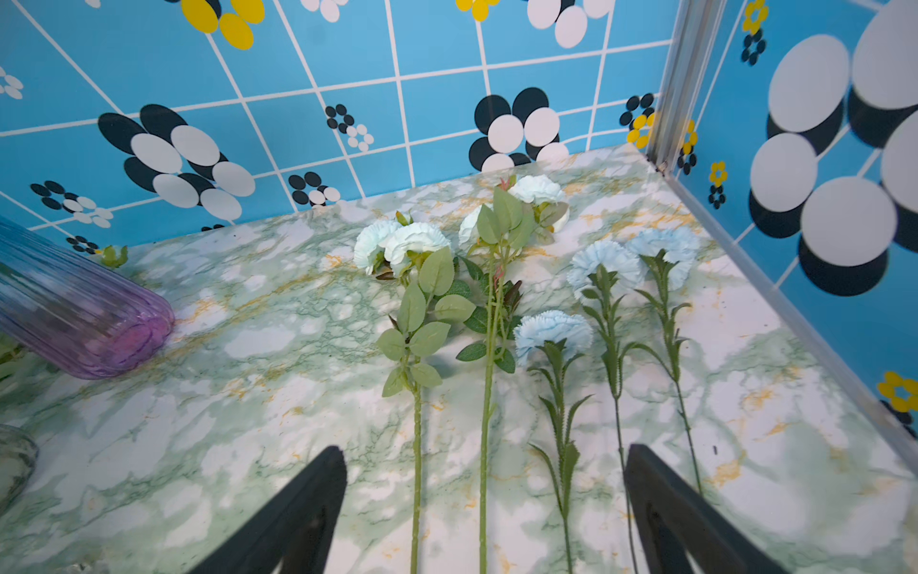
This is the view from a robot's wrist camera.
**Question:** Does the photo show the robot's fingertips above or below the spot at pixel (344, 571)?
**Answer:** The robot's fingertips appear above the spot at pixel (344, 571) in the photo.

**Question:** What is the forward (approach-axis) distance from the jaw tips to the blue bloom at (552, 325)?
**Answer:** Roughly 0.170 m.

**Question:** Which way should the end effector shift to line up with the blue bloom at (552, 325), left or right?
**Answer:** I'd say right.

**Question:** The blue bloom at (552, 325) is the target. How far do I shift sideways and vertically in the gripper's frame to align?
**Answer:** Move the gripper 0.064 m to the right and 0.069 m down.

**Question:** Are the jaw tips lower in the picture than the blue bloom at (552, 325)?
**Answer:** Yes.

